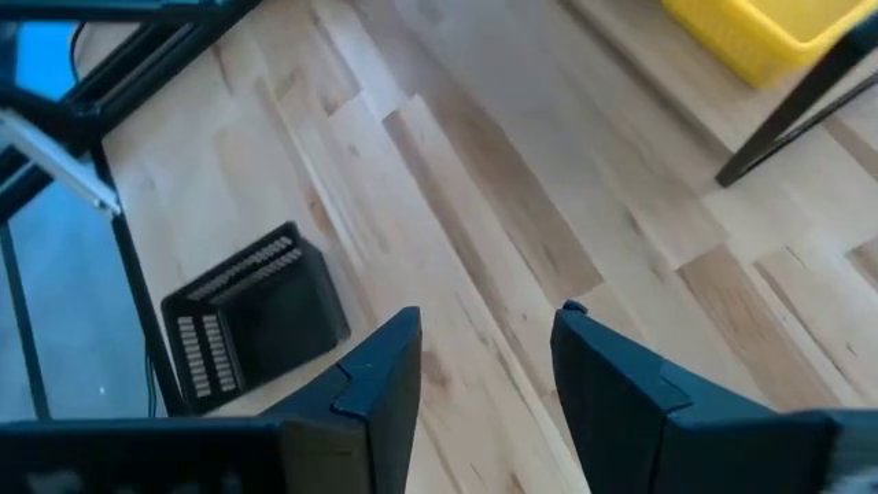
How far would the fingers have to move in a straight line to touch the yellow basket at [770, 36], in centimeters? 25.4cm
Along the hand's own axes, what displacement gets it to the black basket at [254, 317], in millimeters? 200mm to the left, then 159mm down, then 282mm forward
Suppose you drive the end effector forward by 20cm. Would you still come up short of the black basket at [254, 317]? yep
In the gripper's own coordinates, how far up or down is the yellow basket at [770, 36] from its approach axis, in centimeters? 8.0cm up
